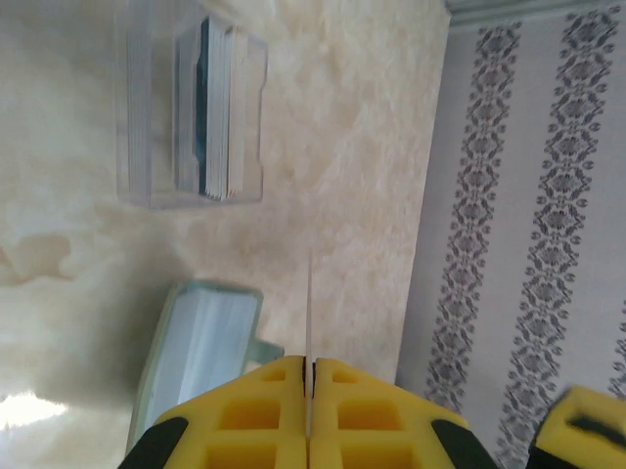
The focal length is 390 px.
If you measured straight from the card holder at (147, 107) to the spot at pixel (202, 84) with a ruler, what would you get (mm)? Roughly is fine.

About 62 millimetres, straight-line.

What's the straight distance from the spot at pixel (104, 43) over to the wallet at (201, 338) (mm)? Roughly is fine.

I get 199 millimetres.

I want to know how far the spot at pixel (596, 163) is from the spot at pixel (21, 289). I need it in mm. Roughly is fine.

Around 727 millimetres, point to point.

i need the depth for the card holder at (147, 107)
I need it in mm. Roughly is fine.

It's roughly 236 millimetres from the lens.

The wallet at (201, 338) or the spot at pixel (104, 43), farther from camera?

The wallet at (201, 338) is more distant.

